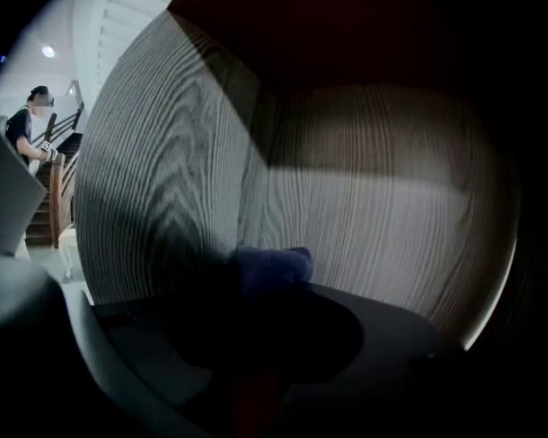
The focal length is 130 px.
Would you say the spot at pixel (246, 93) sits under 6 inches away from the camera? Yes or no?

Yes.

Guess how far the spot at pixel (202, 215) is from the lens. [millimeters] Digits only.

80

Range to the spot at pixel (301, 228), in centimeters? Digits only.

11.7

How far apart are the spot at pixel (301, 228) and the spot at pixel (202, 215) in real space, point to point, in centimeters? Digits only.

8.0

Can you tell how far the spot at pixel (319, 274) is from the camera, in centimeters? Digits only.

11.0

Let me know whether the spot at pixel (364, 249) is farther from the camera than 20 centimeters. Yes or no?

No.

